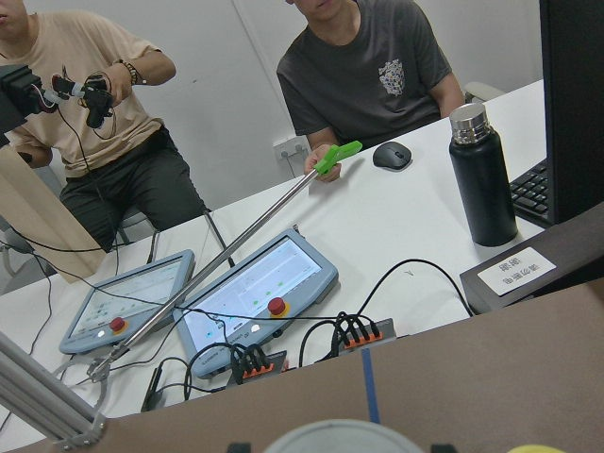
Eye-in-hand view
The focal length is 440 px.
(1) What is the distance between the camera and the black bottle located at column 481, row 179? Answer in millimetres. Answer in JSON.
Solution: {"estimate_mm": 636}
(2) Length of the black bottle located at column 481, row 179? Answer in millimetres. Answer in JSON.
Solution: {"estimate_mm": 228}
